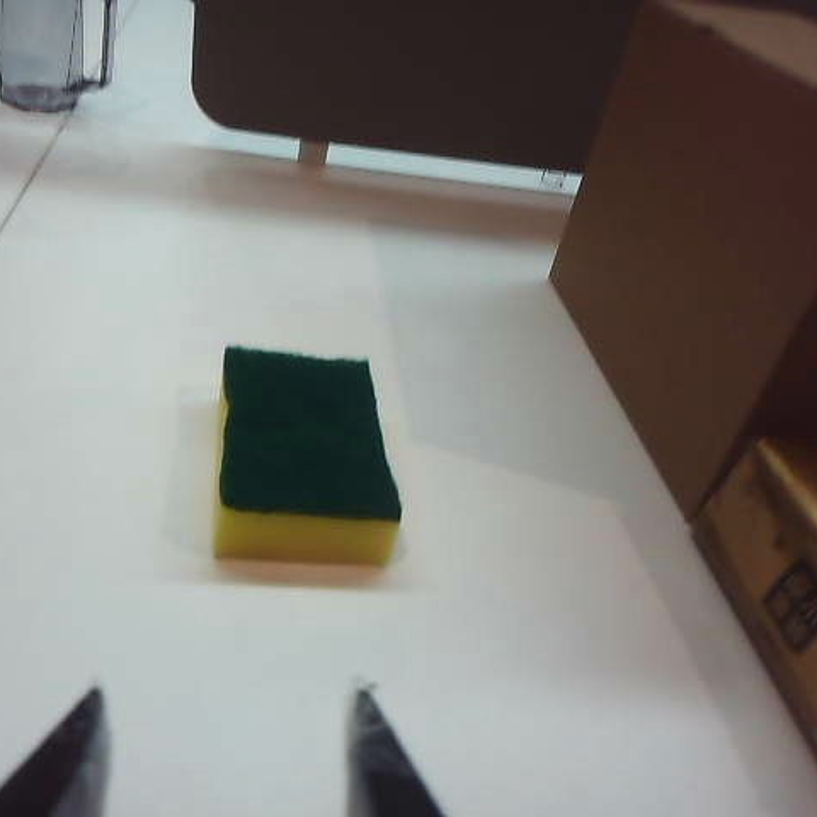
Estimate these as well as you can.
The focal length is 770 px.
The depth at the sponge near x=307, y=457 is 30.8 centimetres.
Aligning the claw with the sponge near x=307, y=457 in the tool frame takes 0.9 centimetres right and 8.6 centimetres down.
